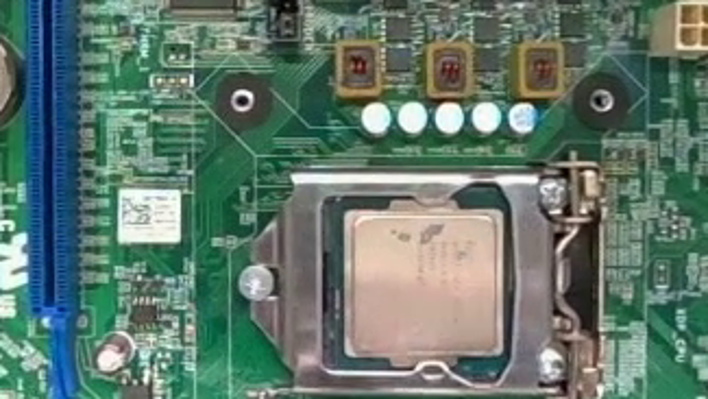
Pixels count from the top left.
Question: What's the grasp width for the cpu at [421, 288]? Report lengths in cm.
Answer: 3.2

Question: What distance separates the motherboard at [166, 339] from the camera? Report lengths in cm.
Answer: 18.1

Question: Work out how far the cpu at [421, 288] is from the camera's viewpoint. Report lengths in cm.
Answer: 17.5

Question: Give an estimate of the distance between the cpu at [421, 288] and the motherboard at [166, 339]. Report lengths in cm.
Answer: 5.4

